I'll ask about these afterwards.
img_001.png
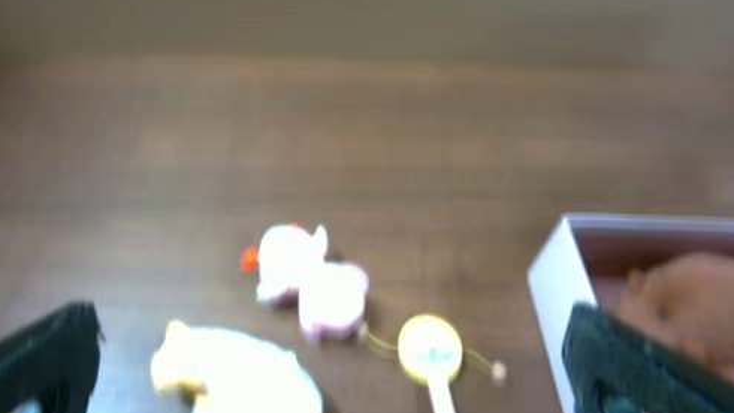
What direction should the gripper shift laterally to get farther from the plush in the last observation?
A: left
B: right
A
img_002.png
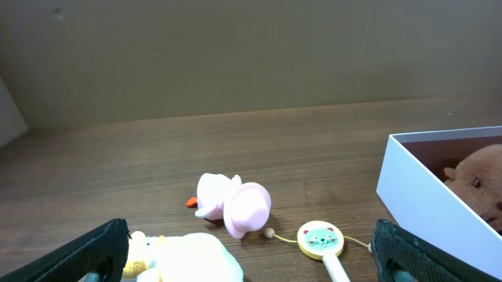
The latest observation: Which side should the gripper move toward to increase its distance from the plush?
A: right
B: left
B
